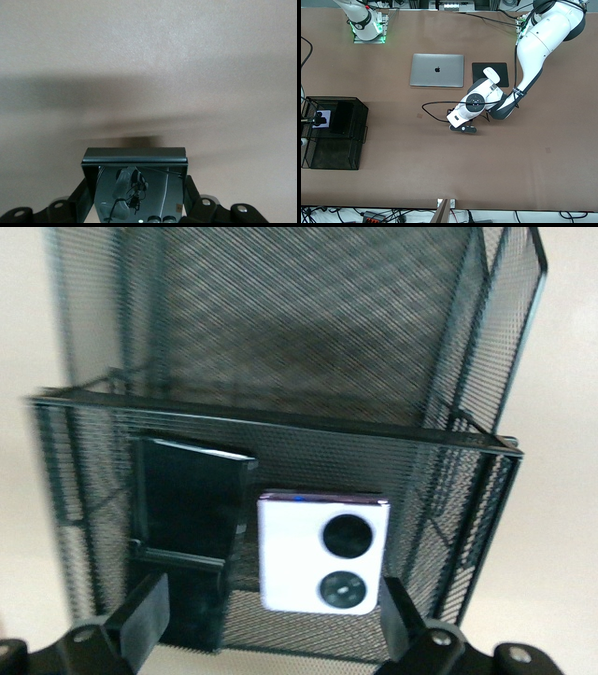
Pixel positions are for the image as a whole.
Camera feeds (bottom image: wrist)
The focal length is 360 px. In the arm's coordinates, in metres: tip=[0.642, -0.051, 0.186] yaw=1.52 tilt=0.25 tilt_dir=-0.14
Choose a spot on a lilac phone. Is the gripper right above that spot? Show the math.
Lilac phone: at (324, 551)
Spot straight below the gripper: (284, 520)
Error right in the picture ~ 0.024 m
Error up in the picture ~ -0.021 m
Picture right, in the arm's axes = (cos(yaw), sin(yaw)) = (cos(1.52), sin(1.52)) = (0.051, 0.999)
Picture up, in the arm's axes = (-sin(yaw), cos(yaw)) = (-0.999, 0.051)
Move = error right * picture right + error up * picture up = 0.024 * (0.051, 0.999) + (-0.021) * (-0.999, 0.051) = (0.022, 0.023) m
Goal = tip + move = (0.642, -0.051) + (0.022, 0.023) = (0.664, -0.028) m
Distance to move = sqrt(0.022**2 + 0.023**2) = 0.032 m
Lined up (within 0.02 m)? 0.032 >= 0.02, so no
